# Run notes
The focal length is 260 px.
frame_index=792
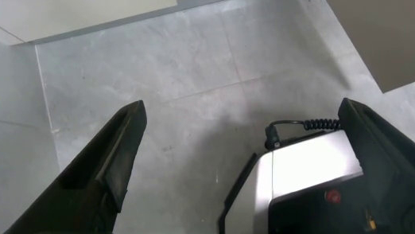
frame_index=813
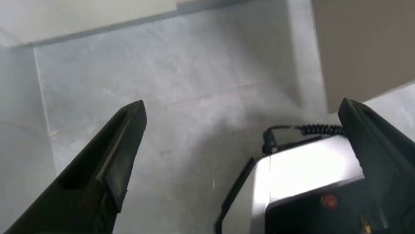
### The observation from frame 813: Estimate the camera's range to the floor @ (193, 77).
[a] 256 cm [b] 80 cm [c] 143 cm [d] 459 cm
[b]

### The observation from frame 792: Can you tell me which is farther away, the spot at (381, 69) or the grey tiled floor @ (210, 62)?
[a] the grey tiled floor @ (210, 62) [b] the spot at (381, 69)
[a]

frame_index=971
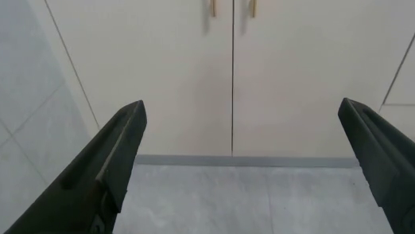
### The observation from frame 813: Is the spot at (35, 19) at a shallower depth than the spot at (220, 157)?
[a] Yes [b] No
[a]

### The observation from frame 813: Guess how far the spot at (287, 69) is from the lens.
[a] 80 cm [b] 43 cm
[a]

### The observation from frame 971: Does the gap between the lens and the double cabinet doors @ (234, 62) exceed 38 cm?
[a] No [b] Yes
[b]

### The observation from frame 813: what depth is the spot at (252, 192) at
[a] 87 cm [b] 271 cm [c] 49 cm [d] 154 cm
[c]

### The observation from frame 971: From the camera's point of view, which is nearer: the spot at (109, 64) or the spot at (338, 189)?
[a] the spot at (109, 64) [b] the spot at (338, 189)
[a]

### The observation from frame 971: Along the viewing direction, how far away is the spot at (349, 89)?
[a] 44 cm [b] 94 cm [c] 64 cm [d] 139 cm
[c]

